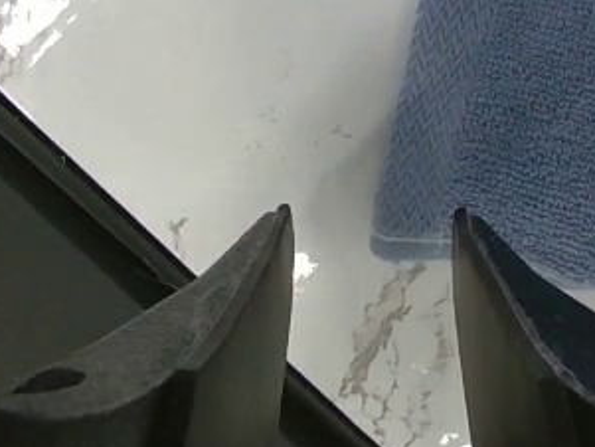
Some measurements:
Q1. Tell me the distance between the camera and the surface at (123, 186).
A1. 17.1 cm

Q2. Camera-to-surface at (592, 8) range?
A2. 13.9 cm

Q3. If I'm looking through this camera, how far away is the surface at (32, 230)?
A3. 17.4 cm

